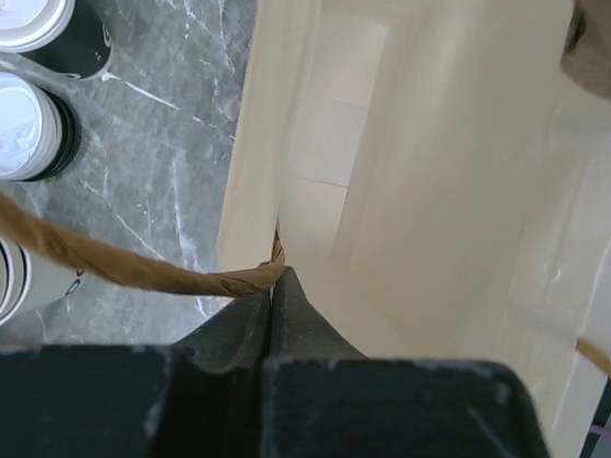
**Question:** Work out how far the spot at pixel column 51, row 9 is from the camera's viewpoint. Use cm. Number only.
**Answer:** 31.2

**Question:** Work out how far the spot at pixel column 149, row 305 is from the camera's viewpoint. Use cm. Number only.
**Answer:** 41.5

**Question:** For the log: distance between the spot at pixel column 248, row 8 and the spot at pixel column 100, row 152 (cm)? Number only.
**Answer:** 20.5

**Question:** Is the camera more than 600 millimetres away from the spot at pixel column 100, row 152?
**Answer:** No.

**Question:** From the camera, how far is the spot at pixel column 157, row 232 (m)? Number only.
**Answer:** 0.417

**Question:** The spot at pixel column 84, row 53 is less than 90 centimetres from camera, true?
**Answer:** Yes.

